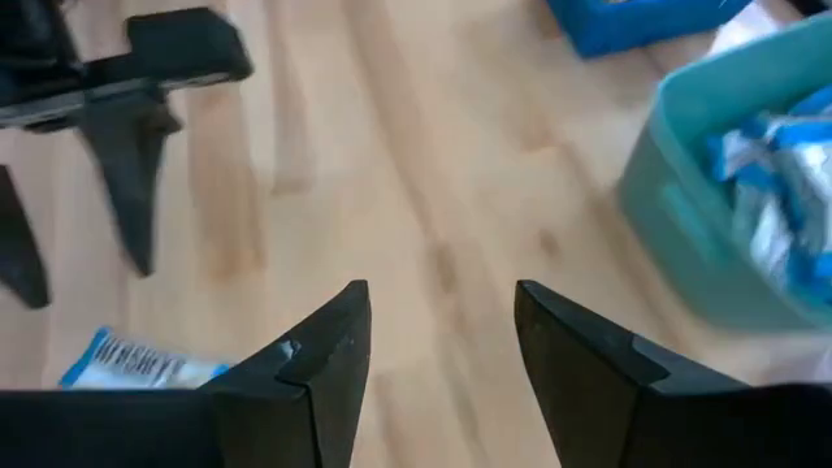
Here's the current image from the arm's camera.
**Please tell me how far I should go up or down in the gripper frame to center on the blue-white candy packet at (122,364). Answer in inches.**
3.7 inches down

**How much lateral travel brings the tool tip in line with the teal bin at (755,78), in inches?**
7.5 inches to the right

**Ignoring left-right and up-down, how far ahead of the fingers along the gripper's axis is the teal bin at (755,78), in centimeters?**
16.8 centimeters

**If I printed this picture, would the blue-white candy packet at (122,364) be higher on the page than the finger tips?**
no

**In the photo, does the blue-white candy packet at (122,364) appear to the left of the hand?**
yes

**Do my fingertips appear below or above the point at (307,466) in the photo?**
above

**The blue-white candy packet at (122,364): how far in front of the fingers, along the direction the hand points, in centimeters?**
9.5 centimeters

